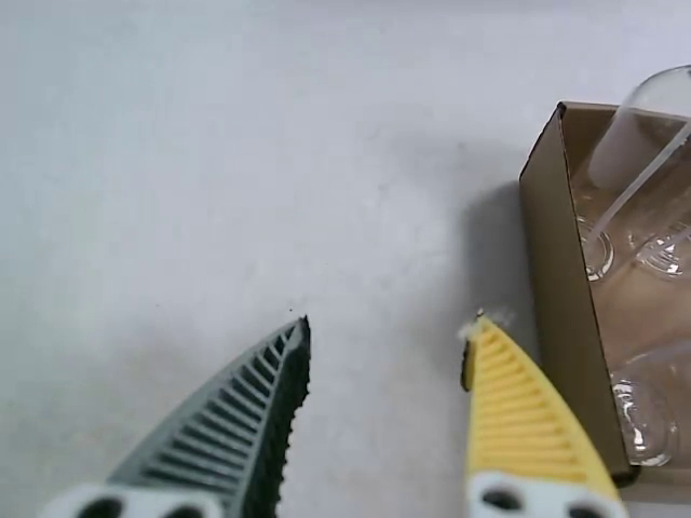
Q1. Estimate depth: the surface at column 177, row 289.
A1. 22.4cm

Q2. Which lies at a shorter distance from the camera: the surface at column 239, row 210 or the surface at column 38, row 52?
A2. the surface at column 239, row 210

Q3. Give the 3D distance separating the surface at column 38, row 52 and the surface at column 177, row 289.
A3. 20.3cm

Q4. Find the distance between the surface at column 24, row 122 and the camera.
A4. 27.4cm

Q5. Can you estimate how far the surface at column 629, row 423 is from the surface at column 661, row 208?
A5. 11.9cm

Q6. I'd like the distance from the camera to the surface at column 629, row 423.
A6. 19.9cm

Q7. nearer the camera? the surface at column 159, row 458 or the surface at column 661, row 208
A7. the surface at column 159, row 458

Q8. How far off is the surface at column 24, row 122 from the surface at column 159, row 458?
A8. 26.5cm

